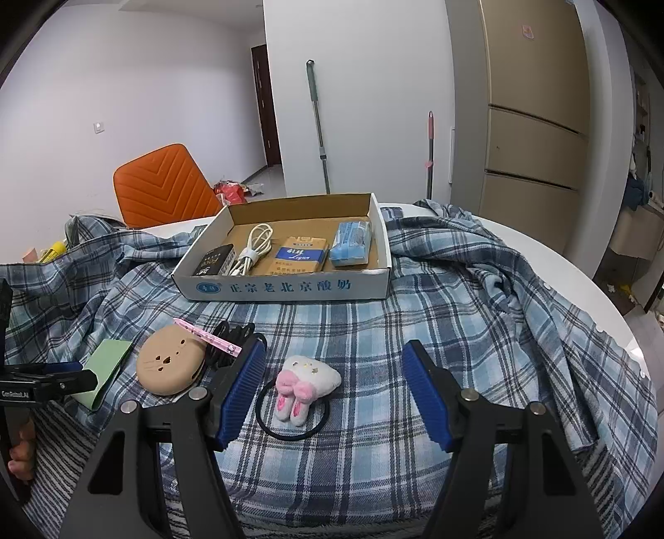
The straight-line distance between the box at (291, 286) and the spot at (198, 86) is 304.6 centimeters.
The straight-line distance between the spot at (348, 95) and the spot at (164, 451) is 142.5 centimeters.
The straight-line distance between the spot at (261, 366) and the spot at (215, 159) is 312.2 centimeters.
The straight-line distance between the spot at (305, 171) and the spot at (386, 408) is 138.3 centimeters.
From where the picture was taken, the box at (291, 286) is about 24.8 centimeters away.
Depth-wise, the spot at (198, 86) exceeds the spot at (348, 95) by 87.5 centimeters.
